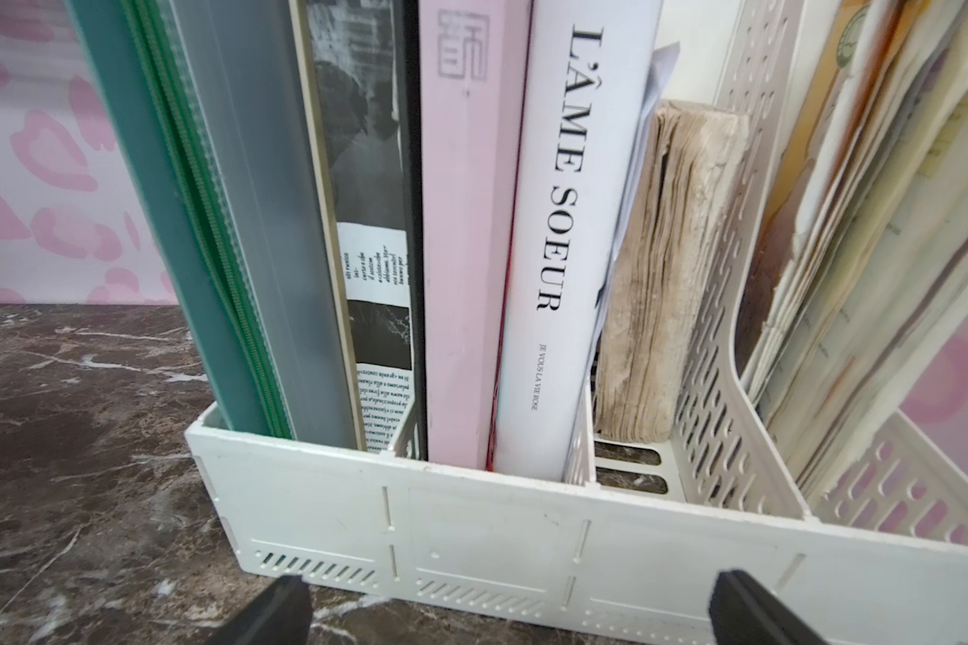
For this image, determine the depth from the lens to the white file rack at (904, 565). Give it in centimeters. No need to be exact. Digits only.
15
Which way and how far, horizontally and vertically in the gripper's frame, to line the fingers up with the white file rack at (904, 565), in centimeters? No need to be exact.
15 to the right, then 4 down
